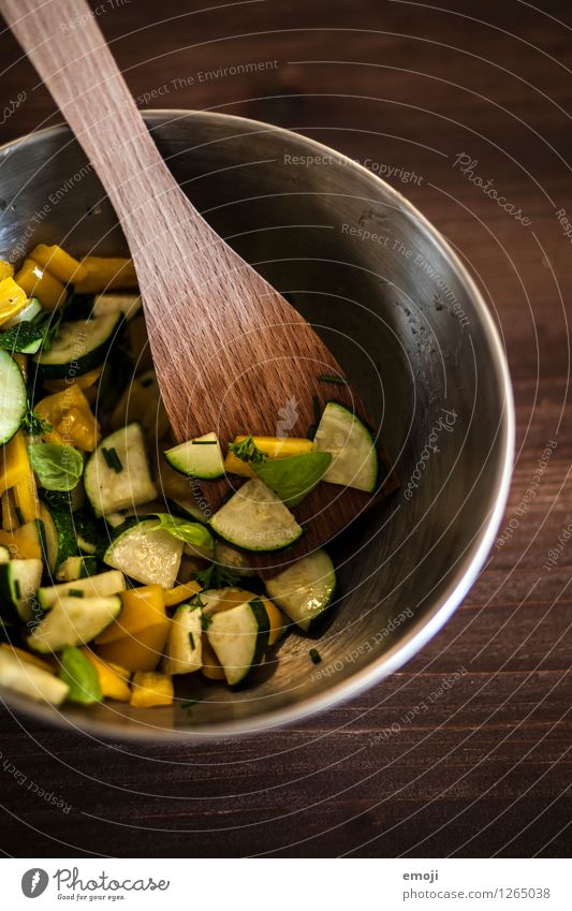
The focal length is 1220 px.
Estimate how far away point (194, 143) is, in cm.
36.5
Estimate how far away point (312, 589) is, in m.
0.367
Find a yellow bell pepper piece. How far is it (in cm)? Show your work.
Location: (267, 450)
Endpoints: (224, 465), (311, 440)
Apparent span = sqrt((311 - 224)^2 + (465 - 440)^2) = 91 px
Real span: about 2.7 cm
Depth = focal length * real span / apparent span = 1220 * 2.7 / 91 = 36.2 cm
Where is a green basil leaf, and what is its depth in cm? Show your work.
Location: (293, 474)
Endpoints: (264, 482), (328, 465)
Apparent span = sqrt((328 - 264)^2 + (482 - 465)^2) = 66 px
Real span: about 2.0 cm
Depth = focal length * real span / apparent span = 1220 * 2.0 / 66 = 37.0 cm
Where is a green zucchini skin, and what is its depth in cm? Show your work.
Location: (79, 348)
Endpoints: (37, 376), (123, 319)
Apparent span = sqrt((123 - 37)^2 + (376 - 319)^2) = 103 px
Real span: about 3.2 cm
Depth = focal length * real span / apparent span = 1220 * 3.2 / 103 = 37.9 cm
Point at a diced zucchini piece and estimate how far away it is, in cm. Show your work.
Location: (255, 519)
Endpoints: (217, 511), (301, 529)
Apparent span = sqrt((301 - 217)^2 + (529 - 511)^2) = 86 px
Real span: about 2.6 cm
Depth = focal length * real span / apparent span = 1220 * 2.6 / 86 = 36.9 cm
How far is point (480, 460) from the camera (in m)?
0.344
